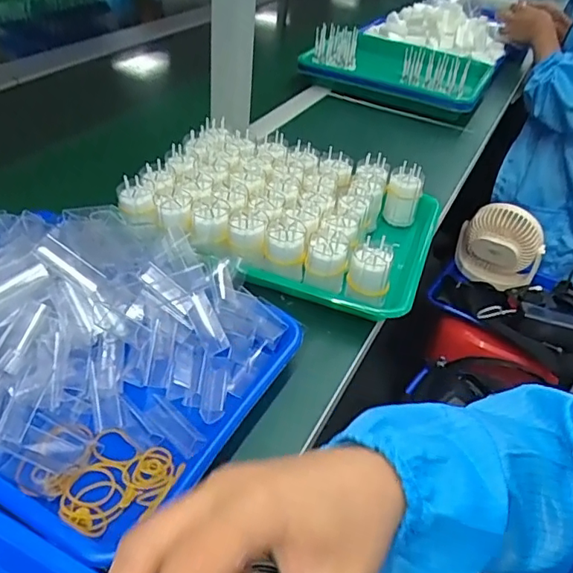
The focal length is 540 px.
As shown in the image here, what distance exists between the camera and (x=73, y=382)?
16.30 inches

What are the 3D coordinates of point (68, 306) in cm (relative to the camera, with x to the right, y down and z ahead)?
(-16.7, 1.6, 41.4)

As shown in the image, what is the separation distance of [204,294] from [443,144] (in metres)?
0.634

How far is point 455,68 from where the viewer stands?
0.948 m

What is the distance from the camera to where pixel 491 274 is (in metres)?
1.123

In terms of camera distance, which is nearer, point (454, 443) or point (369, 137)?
point (454, 443)

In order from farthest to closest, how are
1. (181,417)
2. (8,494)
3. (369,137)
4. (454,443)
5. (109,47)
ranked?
1. (109,47)
2. (369,137)
3. (181,417)
4. (8,494)
5. (454,443)

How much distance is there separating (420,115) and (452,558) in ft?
2.657

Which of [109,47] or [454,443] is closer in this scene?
[454,443]

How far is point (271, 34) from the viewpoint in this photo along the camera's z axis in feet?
8.912

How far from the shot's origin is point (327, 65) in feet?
3.285

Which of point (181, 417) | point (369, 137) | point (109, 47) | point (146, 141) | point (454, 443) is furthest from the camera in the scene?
point (146, 141)

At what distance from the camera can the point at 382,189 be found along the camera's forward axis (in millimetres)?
616

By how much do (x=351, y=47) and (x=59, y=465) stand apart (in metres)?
0.894

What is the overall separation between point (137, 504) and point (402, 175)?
1.482 feet

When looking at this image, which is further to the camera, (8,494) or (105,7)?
(105,7)

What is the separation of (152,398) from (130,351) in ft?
0.148

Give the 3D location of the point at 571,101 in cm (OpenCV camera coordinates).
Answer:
(53.2, -34.5, 101.0)

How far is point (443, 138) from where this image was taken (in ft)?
3.045

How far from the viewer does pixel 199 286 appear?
0.463m

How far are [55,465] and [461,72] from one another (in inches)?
35.68

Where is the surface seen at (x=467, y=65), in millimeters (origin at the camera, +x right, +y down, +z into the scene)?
(316, -386, 945)

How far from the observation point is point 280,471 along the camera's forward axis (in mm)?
233
